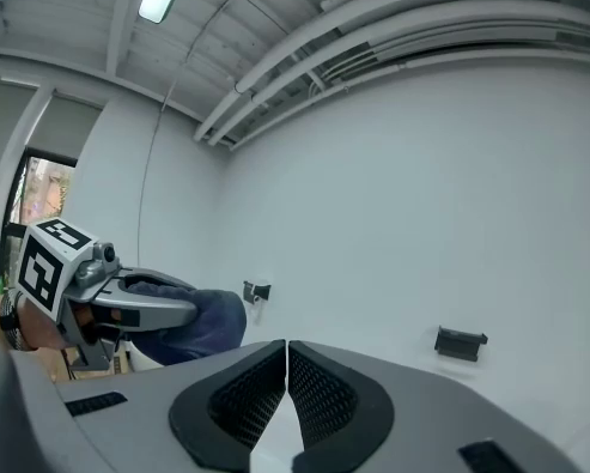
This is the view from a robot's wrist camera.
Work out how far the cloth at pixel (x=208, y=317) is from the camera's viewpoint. 0.157 meters
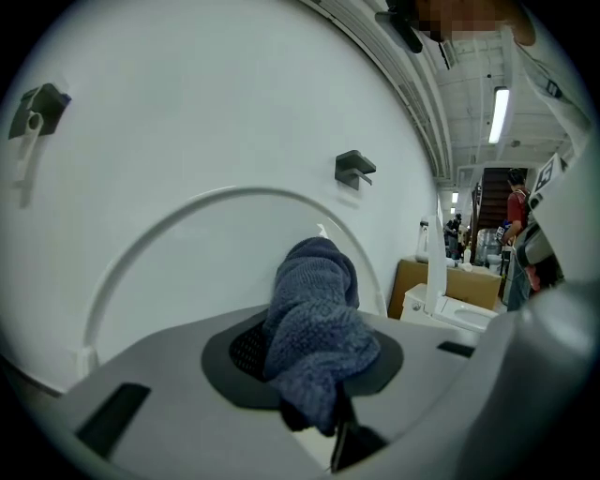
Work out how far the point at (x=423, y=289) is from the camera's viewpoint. 0.719 meters
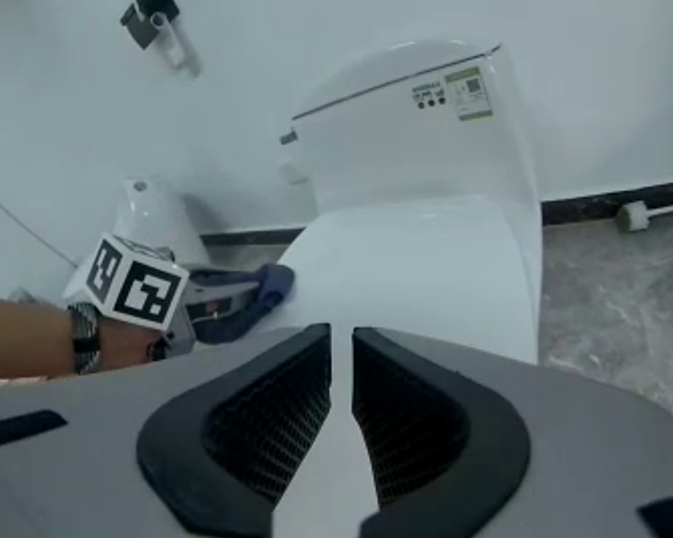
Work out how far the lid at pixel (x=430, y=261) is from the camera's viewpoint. 0.332 meters
